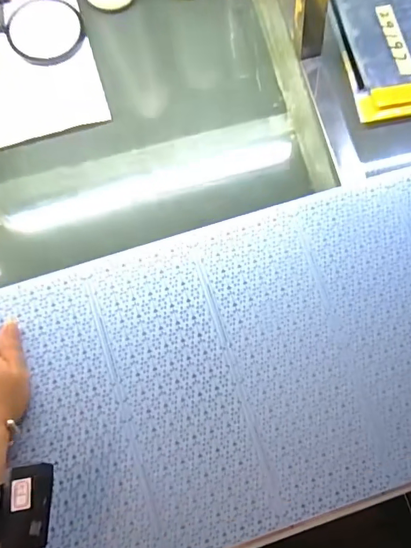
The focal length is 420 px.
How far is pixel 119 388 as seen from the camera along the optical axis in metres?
0.450

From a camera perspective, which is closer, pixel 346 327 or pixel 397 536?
pixel 346 327

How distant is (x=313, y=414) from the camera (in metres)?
0.408

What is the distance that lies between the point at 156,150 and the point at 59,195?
4.90 inches

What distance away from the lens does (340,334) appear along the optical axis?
0.437 m

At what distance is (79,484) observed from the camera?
0.416m

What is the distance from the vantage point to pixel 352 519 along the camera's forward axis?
521 millimetres

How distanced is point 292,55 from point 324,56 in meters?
0.042

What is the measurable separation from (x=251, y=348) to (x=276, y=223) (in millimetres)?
149

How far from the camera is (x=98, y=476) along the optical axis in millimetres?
417

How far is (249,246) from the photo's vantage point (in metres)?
0.492

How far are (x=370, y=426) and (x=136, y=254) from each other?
0.322 m

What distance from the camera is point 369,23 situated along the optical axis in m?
0.590

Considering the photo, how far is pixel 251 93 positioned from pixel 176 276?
0.848 feet

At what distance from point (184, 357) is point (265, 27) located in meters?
0.434

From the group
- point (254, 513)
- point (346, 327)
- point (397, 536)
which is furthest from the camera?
point (397, 536)

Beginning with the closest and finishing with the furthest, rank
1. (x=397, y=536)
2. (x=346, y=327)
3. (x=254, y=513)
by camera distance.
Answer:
(x=254, y=513)
(x=346, y=327)
(x=397, y=536)

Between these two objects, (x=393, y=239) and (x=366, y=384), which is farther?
(x=393, y=239)

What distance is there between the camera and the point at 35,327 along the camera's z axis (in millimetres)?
490

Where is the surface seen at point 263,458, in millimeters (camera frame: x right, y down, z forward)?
(58, 191, 399)

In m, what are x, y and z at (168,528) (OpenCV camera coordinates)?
(-0.039, 0.255, 0.387)

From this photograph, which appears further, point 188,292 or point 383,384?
point 188,292

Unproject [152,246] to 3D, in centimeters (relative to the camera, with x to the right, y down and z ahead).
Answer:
(-5.5, -2.5, 50.8)
